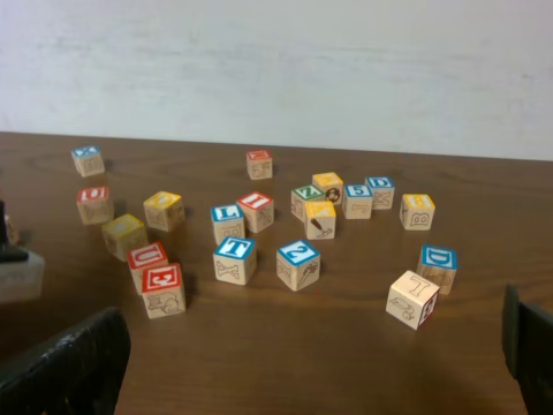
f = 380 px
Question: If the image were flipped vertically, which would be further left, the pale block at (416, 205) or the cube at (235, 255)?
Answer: the cube

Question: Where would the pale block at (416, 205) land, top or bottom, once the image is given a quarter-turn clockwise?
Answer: bottom

